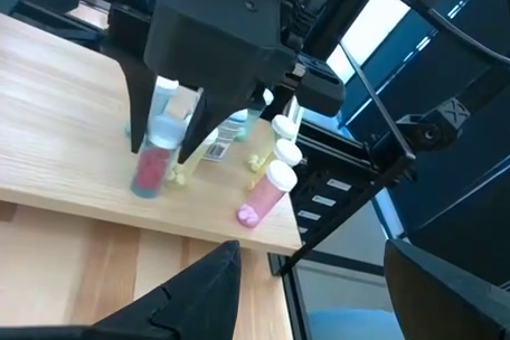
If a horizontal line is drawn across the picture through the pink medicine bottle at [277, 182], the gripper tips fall below it.
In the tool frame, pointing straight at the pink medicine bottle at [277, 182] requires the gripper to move down.
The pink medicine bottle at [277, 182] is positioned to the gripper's left.
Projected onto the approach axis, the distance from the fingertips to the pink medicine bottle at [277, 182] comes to 17.0 centimetres.
